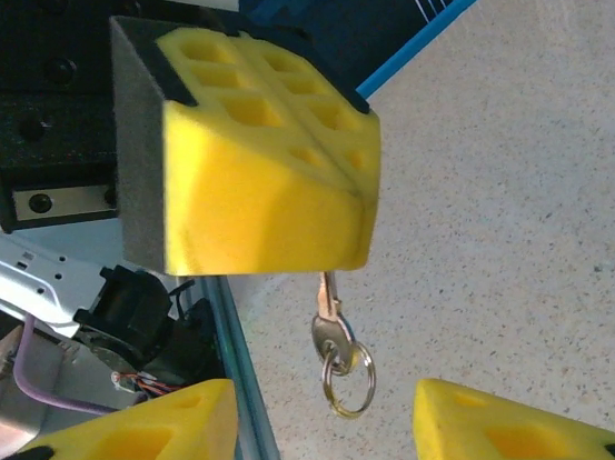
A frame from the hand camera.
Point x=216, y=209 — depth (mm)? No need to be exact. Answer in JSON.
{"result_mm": 77}
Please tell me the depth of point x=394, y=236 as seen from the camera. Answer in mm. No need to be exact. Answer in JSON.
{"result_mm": 444}
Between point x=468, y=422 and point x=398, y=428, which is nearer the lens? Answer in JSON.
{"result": "point x=468, y=422"}
